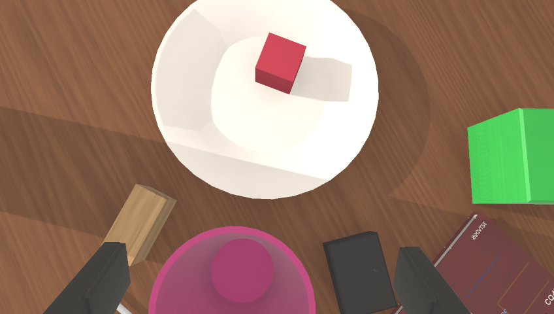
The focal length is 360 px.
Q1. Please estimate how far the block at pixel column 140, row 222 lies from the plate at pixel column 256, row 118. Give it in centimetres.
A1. 11.2 cm

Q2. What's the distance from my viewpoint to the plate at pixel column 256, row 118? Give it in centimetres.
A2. 27.9 cm

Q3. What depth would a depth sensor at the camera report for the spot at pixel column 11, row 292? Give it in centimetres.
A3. 25.6 cm

